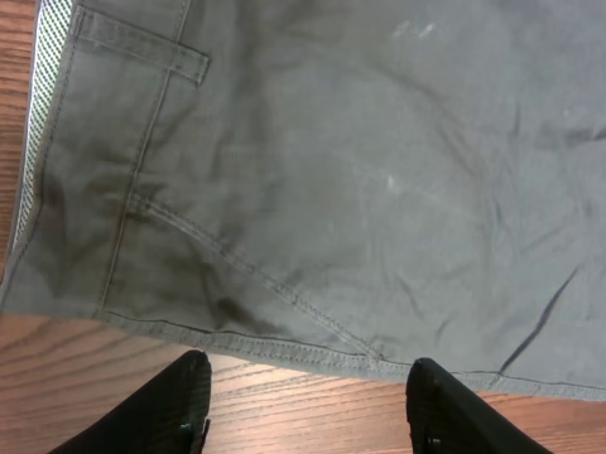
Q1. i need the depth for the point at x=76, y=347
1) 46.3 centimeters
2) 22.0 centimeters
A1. 2

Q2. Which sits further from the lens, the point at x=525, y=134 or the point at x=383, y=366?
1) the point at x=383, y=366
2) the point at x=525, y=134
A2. 1

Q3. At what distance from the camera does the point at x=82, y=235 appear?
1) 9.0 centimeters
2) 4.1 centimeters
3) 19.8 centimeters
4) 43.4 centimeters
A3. 3

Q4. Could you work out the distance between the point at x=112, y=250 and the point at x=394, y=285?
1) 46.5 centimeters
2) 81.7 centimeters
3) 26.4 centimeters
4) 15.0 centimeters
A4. 4

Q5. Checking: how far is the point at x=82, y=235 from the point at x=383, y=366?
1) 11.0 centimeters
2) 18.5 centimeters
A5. 2

